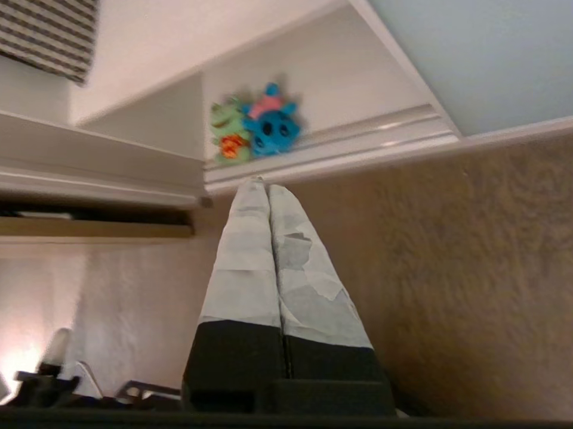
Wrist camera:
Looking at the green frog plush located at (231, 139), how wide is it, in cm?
9.5
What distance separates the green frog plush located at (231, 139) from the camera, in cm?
106.2
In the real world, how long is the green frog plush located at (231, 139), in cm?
17.0
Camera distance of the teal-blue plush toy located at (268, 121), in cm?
96.6
